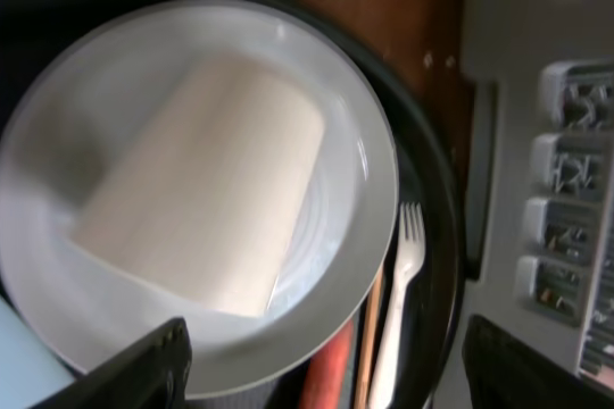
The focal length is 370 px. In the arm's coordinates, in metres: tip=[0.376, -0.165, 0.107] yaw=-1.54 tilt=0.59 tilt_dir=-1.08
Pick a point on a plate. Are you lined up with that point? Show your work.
Plate: pixel (94, 97)
Spot straight below the gripper: (266, 281)
Error right in the picture ≈ -0.047 m
Error up in the picture ≈ 0.064 m
Picture right, in the arm's axes = (cos(yaw), sin(yaw)) = (cos(-1.54), sin(-1.54)) = (0.031, -1.000)
Picture up, in the arm's axes = (-sin(yaw), cos(yaw)) = (1.000, 0.031)
Move = error right * picture right + error up * picture up = -0.047 * (0.031, -1.000) + 0.064 * (1.000, 0.031) = (0.063, 0.049) m
Goal = tip + move = (0.376, -0.165) + (0.063, 0.049) = (0.439, -0.116) m
Distance to move = sqrt(0.063^2 + 0.049^2) = 0.080 m
Lined up (within 0.02 m)? 0.080 >= 0.02, so no
